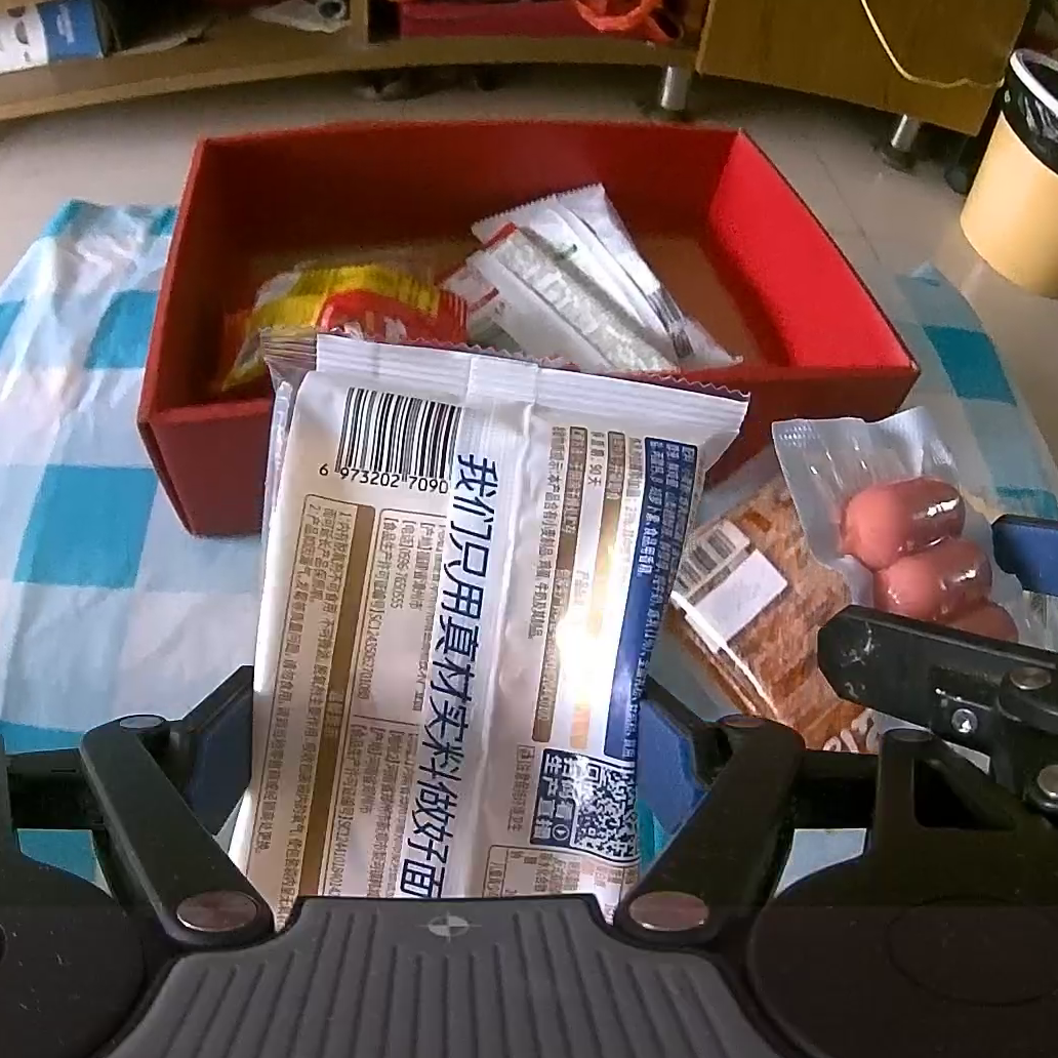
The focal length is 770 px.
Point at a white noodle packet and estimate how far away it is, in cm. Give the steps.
Location: (480, 525)
Edge pixels: (259, 625), (649, 653)
Size in the image = √((649 − 259)² + (653 − 625)²) = 391 px
Physical size ≈ 6.8 cm
Depth = focal length × physical size ÷ size in the image = 770 × 6.8 ÷ 391 = 13.4 cm
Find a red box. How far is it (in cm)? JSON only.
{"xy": [719, 225], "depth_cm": 37.6}
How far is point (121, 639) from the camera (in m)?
0.248
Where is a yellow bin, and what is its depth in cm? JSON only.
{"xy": [1055, 182], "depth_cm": 63.5}
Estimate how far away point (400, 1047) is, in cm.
4.5
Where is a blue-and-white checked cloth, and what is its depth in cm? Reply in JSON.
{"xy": [30, 591], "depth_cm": 25.5}
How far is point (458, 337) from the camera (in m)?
0.277
